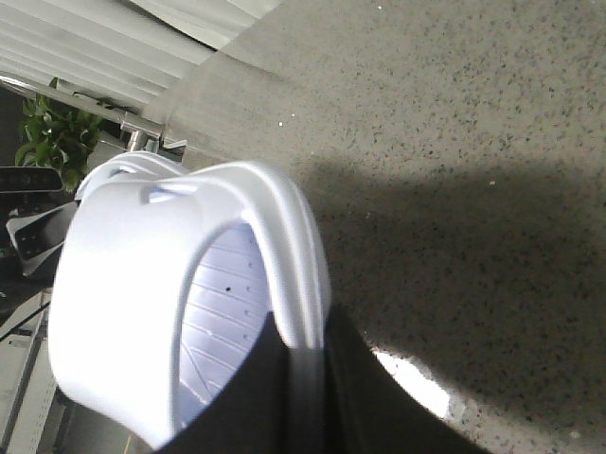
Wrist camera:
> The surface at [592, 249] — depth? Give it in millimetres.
About 191 mm.
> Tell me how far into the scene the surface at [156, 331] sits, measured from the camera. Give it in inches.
Estimated at 4.8 in.
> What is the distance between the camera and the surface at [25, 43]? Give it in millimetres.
Roughly 1182 mm.
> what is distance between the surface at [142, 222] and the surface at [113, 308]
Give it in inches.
My estimate is 1.0 in.
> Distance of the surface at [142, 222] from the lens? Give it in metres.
The surface at [142, 222] sits about 0.140 m away.
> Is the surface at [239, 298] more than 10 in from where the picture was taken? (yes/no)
No
